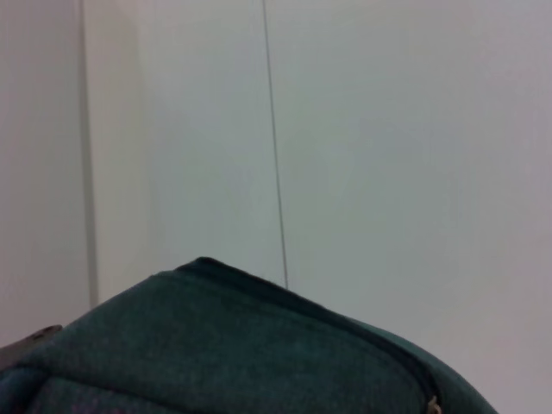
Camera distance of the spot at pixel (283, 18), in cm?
67.5 cm

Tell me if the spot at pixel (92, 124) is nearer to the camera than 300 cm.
yes

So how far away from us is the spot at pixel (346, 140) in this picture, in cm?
60.1 cm

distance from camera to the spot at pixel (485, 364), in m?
0.475 m

